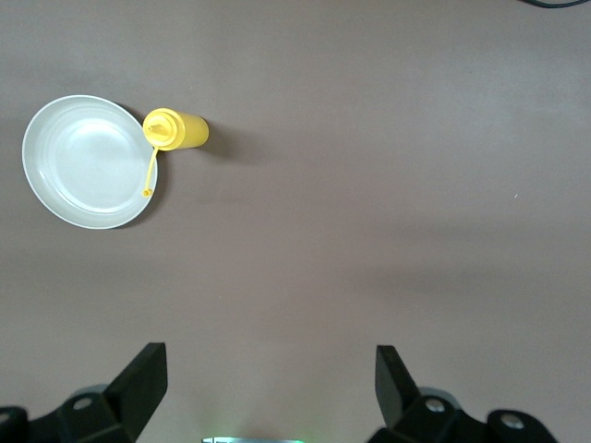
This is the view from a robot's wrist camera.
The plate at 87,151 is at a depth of 0.543 metres.
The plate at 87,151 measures 0.181 metres across.
